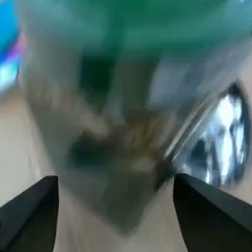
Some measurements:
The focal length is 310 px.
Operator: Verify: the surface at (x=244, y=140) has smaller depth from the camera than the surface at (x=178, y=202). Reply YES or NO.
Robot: NO
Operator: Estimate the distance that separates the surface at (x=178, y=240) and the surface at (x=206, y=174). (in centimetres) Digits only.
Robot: 3.3
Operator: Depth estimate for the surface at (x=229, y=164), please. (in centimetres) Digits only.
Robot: 14.8
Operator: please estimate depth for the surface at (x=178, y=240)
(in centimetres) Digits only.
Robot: 13.1
